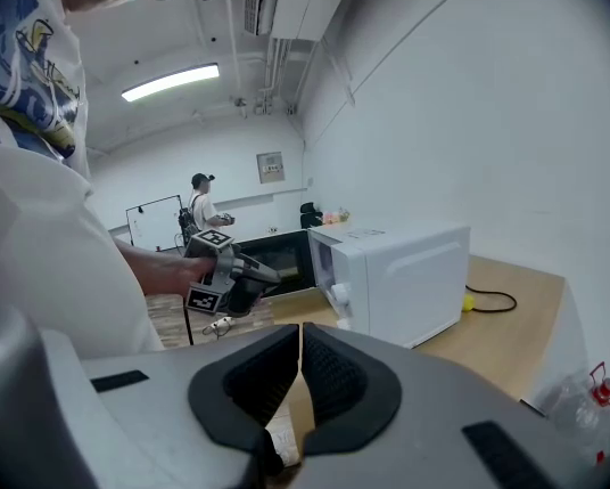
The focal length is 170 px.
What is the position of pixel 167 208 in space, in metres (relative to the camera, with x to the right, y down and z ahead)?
(-2.555, -0.664, 2.651)

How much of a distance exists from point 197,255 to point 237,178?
3.166 m

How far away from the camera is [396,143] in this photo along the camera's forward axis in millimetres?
1076

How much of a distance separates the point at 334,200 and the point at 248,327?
196.6cm

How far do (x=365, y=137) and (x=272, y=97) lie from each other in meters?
2.262

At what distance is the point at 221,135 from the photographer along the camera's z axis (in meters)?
2.759

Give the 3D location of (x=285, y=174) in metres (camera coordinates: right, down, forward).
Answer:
(-0.389, -1.365, 3.211)

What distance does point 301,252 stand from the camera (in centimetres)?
66.1

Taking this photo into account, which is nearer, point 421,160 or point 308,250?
point 308,250

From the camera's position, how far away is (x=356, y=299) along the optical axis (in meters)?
0.255

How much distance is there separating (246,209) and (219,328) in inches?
86.41

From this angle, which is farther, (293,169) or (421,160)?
(293,169)

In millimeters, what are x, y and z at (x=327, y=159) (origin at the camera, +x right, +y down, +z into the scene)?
(324, -1229, 2306)

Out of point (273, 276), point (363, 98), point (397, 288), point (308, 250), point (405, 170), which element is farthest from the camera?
point (363, 98)

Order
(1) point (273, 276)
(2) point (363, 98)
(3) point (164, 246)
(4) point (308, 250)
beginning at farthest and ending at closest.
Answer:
(3) point (164, 246) > (2) point (363, 98) > (4) point (308, 250) > (1) point (273, 276)

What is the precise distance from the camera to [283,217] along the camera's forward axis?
3.361 meters

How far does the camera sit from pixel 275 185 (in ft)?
10.510

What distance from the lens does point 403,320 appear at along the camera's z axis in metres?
0.278

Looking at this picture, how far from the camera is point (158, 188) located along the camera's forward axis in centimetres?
260.6

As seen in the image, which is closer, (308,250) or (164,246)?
(308,250)

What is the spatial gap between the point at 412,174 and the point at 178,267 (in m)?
1.340

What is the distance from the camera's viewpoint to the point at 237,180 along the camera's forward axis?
2.996 metres

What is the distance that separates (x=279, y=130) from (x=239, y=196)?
61.16 inches
